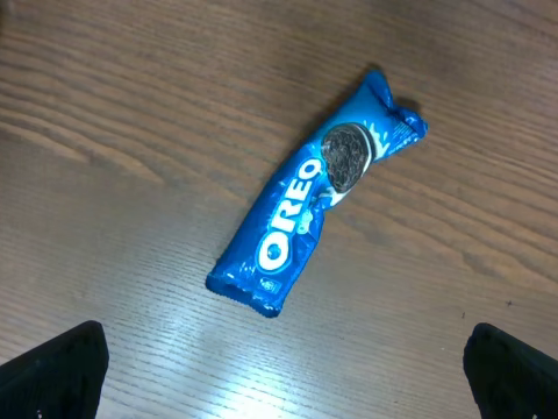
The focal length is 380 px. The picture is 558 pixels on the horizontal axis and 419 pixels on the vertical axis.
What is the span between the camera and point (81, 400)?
0.089m

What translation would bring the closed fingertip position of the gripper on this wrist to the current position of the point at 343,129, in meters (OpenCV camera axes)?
(0.044, -0.089, 0.166)

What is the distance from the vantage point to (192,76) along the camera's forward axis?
28.9 centimetres

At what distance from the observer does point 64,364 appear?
3.23 inches

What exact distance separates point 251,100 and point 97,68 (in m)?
0.120

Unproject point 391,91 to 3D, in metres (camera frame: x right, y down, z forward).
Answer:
(0.087, -0.091, 0.290)

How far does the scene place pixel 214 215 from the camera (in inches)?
11.62

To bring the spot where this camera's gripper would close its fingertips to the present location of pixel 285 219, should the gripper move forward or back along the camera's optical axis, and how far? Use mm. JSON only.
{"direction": "forward", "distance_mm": 173}

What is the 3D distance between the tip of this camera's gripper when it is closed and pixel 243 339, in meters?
0.219

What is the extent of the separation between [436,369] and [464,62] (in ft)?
0.803

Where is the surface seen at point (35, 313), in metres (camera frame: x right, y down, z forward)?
(-0.193, 0.083, 0.299)

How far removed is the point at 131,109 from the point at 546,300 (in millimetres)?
363

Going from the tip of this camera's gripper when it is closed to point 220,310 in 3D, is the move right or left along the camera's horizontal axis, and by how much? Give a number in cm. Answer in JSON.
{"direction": "left", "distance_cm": 4.7}

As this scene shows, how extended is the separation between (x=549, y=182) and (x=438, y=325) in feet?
0.471

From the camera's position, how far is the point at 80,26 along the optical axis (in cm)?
28.7

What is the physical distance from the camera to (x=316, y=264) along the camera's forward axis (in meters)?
0.297

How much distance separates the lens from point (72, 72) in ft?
0.946

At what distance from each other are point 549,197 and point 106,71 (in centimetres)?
36.0

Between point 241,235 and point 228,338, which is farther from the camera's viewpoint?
point 228,338

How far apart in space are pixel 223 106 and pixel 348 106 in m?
0.094

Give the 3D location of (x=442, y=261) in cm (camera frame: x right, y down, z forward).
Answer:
(13.0, 4.1, 29.8)

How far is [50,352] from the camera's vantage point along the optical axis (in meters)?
0.078

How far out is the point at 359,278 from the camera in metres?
0.298
